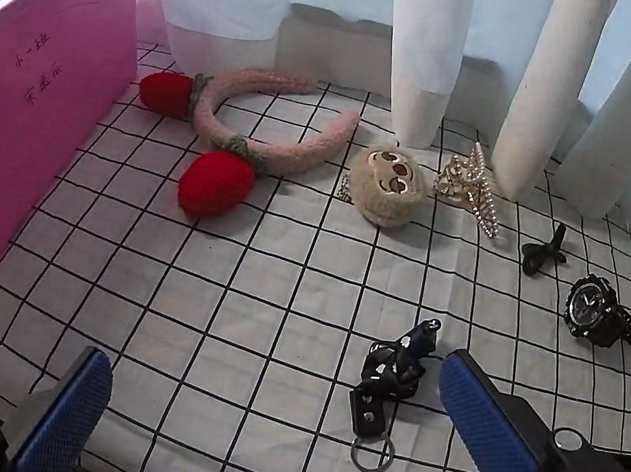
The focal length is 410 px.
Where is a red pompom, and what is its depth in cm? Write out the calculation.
Position in the image: (217, 179)
Opposite edges: (180, 206), (246, 161)
Size in pixels = sqrt((246 - 180)^2 + (206 - 161)^2) = 80 px
Physical size ≈ 6.5 cm
Depth = focal length * physical size / size in pixels = 410 * 6.5 / 80 = 33.3 cm
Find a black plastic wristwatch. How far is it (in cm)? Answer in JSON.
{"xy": [596, 315], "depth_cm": 26.6}
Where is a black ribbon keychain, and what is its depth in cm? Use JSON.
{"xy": [394, 367], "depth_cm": 24.5}
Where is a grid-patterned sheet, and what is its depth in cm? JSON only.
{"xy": [236, 327], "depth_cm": 28.5}
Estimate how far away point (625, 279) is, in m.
0.336
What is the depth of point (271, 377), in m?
0.266
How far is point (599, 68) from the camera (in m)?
0.335
